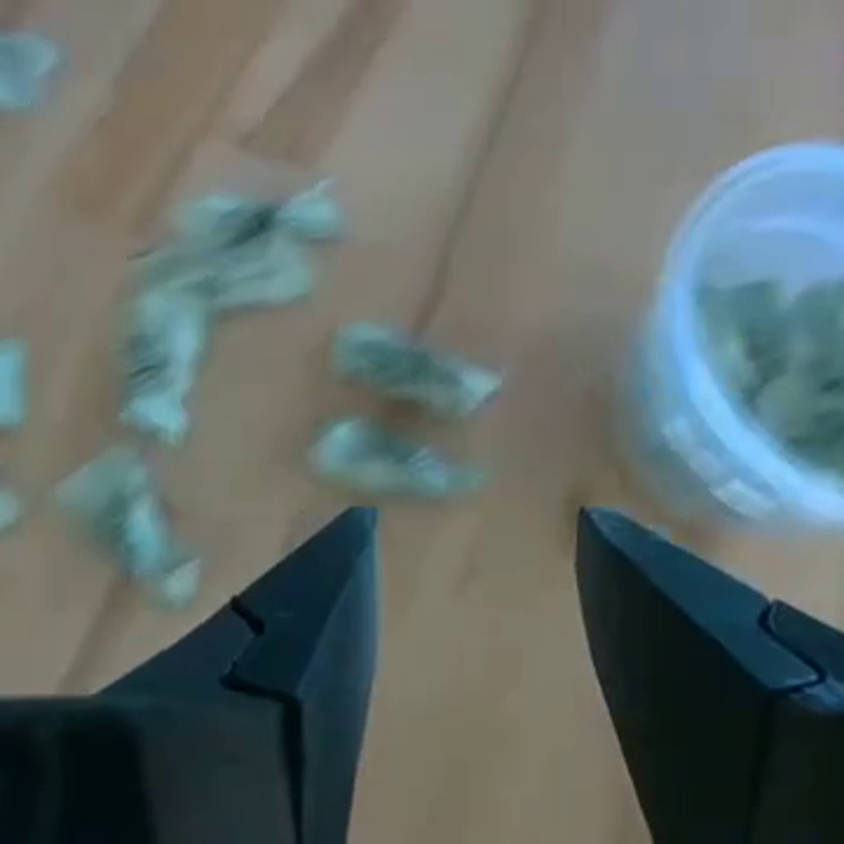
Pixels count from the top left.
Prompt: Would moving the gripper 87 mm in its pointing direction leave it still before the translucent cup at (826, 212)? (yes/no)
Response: Yes

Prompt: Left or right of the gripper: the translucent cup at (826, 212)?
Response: Right for the translucent cup at (826, 212).

